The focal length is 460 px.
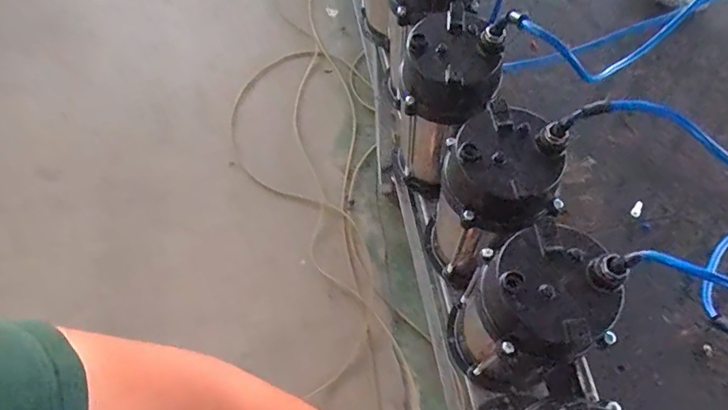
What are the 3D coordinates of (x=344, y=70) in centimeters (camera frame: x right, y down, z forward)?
(-8.1, -54.5, 188.3)

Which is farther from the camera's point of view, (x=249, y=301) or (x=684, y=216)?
(x=249, y=301)

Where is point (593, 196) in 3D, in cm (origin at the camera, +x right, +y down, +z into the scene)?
(35.6, -1.4, 71.1)

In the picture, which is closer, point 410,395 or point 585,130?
point 585,130

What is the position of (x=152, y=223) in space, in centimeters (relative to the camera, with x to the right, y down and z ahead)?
(-70.5, 6.2, 156.4)

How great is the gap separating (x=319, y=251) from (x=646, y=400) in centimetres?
107.4

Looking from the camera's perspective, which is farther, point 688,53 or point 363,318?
point 363,318

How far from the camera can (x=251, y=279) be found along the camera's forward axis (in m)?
1.536

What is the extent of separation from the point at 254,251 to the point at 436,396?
2.384ft

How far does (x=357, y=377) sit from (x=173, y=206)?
2.691 feet

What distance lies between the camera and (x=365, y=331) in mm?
1470

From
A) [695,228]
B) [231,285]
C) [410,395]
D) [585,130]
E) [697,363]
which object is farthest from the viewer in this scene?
[231,285]

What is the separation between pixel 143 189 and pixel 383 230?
811mm

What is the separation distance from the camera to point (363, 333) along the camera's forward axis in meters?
1.468

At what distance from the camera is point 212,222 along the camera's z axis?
156.8 centimetres

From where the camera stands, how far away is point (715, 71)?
0.809 m

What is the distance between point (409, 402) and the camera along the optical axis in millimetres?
1342

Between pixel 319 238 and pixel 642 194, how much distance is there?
1048 mm

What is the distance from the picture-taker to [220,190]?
60.66 inches

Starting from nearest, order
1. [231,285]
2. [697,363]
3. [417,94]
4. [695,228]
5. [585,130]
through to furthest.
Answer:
[417,94] < [697,363] < [695,228] < [585,130] < [231,285]

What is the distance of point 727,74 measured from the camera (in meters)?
0.807

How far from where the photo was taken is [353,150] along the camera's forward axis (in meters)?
1.720

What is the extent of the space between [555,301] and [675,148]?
0.507 meters
